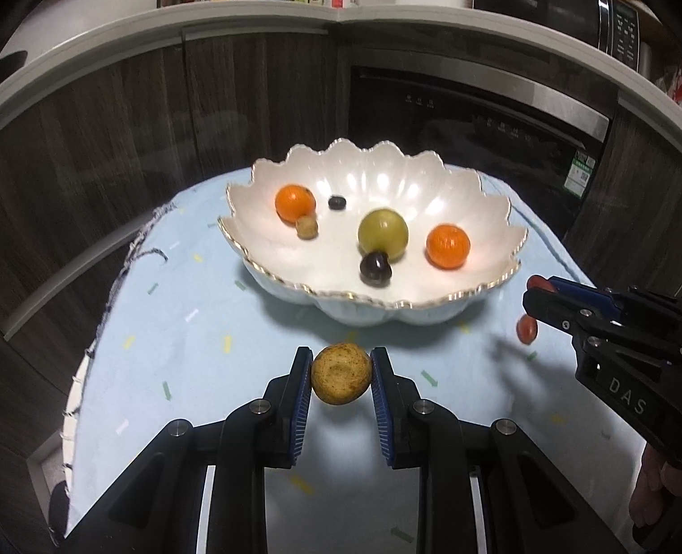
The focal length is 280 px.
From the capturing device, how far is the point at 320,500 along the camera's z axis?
12.1 cm

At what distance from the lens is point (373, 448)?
0.146m

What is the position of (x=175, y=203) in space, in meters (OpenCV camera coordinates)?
(-0.240, -0.109, 0.341)

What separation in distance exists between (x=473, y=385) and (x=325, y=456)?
11.7 cm

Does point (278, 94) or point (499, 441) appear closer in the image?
point (499, 441)

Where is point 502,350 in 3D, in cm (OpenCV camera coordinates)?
(13.6, 6.0, 19.8)

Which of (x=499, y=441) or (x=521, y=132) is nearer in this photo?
(x=499, y=441)

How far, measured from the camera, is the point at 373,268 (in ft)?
0.747

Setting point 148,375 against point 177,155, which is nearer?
point 148,375

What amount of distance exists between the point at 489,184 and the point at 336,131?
46.0 cm

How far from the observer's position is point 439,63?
40.6cm

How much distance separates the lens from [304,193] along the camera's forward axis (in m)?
0.281

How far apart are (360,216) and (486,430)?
279 millimetres

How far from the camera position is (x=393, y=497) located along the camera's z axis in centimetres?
12.2

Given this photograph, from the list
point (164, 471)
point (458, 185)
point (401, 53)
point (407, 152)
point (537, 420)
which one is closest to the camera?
point (164, 471)

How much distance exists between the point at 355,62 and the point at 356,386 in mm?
708

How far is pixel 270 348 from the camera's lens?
197 mm

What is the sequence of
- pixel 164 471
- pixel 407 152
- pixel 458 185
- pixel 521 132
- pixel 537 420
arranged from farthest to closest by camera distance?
pixel 407 152, pixel 521 132, pixel 458 185, pixel 537 420, pixel 164 471

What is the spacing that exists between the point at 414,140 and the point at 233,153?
401 mm

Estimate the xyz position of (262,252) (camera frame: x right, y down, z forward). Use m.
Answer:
(-0.069, -0.022, 0.236)

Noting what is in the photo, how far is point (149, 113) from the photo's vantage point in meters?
0.331

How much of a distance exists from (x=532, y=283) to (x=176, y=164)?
22.25 inches

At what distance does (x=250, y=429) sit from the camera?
0.066 metres
